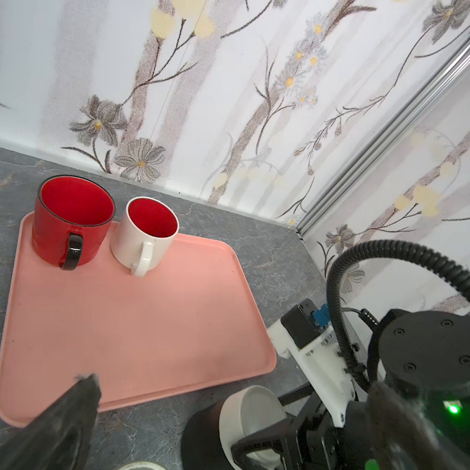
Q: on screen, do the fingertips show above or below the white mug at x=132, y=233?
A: below
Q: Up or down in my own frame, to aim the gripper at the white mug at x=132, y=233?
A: down
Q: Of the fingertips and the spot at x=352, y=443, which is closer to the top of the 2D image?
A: the fingertips
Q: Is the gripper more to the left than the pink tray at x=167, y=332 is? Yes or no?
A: no
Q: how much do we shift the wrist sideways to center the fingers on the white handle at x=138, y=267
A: 12.6 centimetres to the left
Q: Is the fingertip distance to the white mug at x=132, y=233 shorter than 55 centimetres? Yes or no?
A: yes
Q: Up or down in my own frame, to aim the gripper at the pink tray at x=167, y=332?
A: down
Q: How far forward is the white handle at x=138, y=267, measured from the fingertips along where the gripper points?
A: 25.9 centimetres
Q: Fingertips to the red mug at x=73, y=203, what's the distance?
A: 37.7 centimetres
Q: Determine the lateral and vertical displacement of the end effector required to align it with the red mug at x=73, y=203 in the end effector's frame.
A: 22.0 centimetres to the left and 4.2 centimetres down
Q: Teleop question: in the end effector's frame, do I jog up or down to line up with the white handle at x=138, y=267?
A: down
